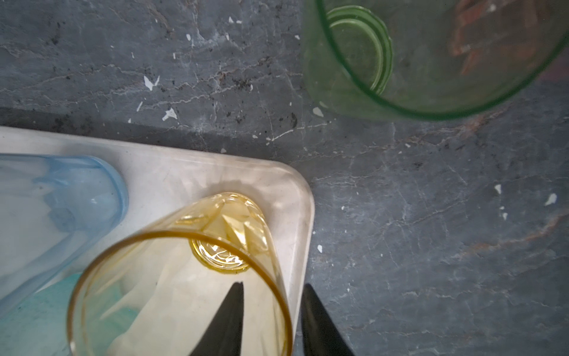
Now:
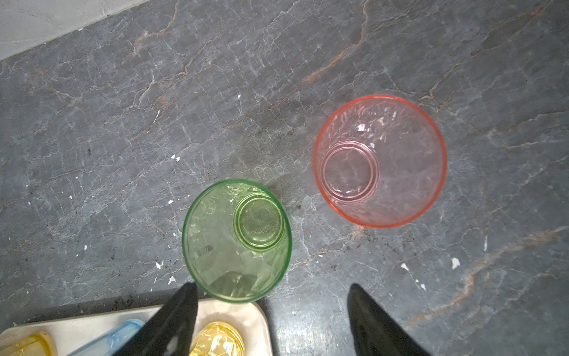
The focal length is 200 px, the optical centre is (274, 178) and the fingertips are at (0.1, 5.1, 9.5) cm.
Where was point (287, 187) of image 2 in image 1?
[406, 24]
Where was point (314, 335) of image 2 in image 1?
[358, 239]
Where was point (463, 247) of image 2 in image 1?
[567, 185]
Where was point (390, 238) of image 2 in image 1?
[501, 150]
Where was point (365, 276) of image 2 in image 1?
[449, 187]
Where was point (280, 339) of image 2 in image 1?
[315, 234]
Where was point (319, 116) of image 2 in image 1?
out of view
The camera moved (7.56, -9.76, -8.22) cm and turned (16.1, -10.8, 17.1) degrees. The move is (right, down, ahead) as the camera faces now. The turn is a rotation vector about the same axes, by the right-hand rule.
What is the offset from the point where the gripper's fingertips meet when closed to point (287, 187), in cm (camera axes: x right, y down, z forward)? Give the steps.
Match in image 1: (406, 24)
Lens distortion: small
Corrected for the turn = (406, 24) rotated by (-16.1, 10.8, -17.1) degrees = (393, 54)
Shift in y = 54 − 187 = -133 px
Pixels from centre = 54 − 178 = -124 px
Depth = (focal length × move down − pixels from centre × move ahead) / shift = (200 × (-9.76) − (-124) × (-8.22)) / (-133) = (-1952 − 1019.28) / (-133) = -2971.28 / (-133) = 22.3 cm
Right of the camera = (x − centre x) × depth / focal length = (287 − 274) × 22.3 / 200 = 1.4 cm
Down from the camera = (y − centre y) × depth / focal length = (187 − 178) × 22.3 / 200 = 1.0 cm
From the fingertips = (right, down, depth) − fingertips = (1.4, 1.0, 22.3) − (0.1, 5.1, 9.5) = (1.3, -4.1, 12.8) cm
Between the fingers? no
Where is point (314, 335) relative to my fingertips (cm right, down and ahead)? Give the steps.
Match in image 1: (358, 239)
Lens distortion: small
Corrected for the turn = (358, 239) rotated by (-16.1, 10.8, -17.1) degrees = (450, 277)
Shift in x = 450 − 314 = 136 px
Pixels from centre = 450 − 274 = 176 px
Depth = (focal length × move right − pixels from centre × move ahead) / shift = (200 × 7.56 − 176 × (-8.22)) / 136 = (1512 − (-1446.72)) / 136 = 2958.72 / 136 = 21.8 cm
Right of the camera ≈ 4.5 cm
Down from the camera ≈ 16.0 cm
From the fingertips = (right, down, depth) − fingertips = (4.5, 16.0, 21.8) − (0.1, 5.1, 9.5) = (4.4, 10.9, 12.3) cm
Between the fingers? no
